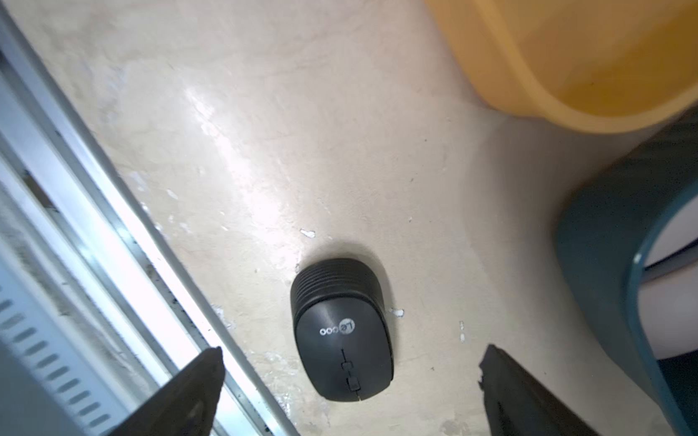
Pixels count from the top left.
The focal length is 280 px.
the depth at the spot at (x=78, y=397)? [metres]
around 0.206 m
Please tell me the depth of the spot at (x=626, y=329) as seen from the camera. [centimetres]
around 13.1 cm
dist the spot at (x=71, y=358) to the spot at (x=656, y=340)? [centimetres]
around 39.3 cm
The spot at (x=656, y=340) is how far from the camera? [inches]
around 7.2 in
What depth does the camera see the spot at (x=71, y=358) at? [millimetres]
around 199 mm
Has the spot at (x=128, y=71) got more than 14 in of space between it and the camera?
no
